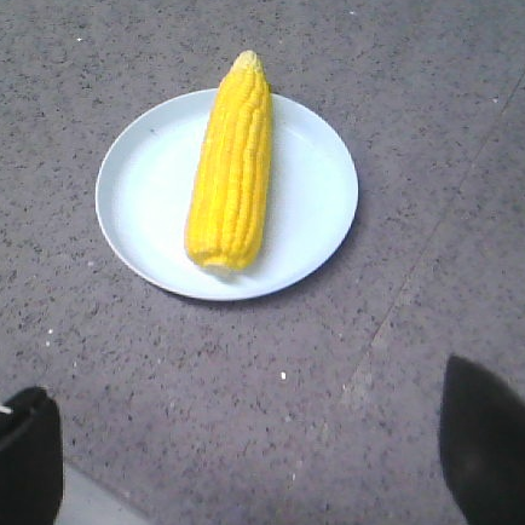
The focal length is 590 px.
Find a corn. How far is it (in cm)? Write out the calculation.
Pixel: (226, 215)
Endpoints: (200, 157), (268, 165)
Size in pixels = √((268 − 200)² + (165 − 157)²) = 68 px
Real size ≈ 4.7 cm
Depth = focal length × real size / size in pixels = 590 × 4.7 / 68 = 40.8 cm
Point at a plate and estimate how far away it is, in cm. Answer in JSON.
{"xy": [148, 167], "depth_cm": 44.6}
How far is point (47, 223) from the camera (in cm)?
42.9
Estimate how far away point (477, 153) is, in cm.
45.5
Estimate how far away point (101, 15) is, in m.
0.539
